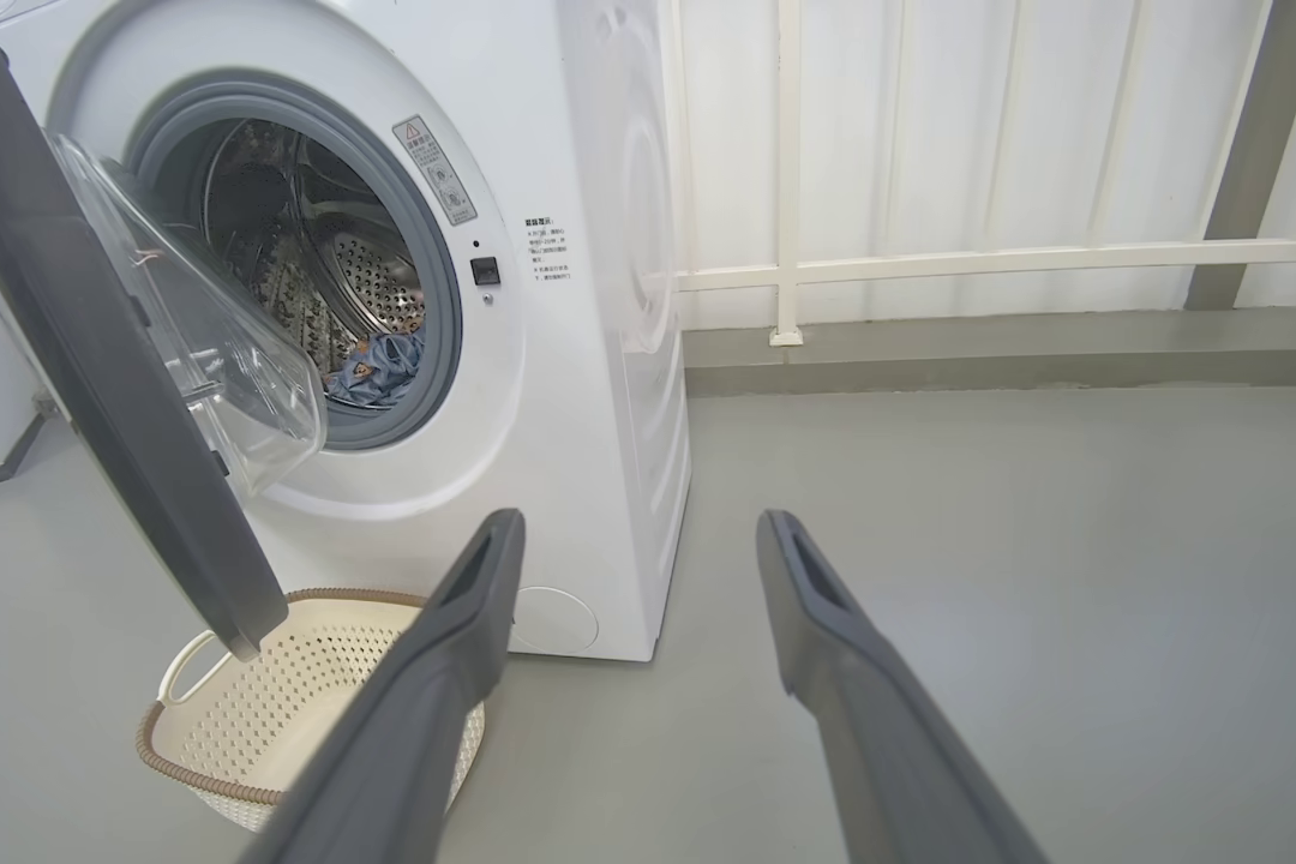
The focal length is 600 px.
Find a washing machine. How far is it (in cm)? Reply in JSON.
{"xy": [390, 157], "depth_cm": 43.8}
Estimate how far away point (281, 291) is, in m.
0.713
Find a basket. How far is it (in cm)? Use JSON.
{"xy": [231, 736], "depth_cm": 58.4}
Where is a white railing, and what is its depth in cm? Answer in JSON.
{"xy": [1195, 250], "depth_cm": 105.8}
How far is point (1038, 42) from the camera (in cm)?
97.3
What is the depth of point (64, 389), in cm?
23.3
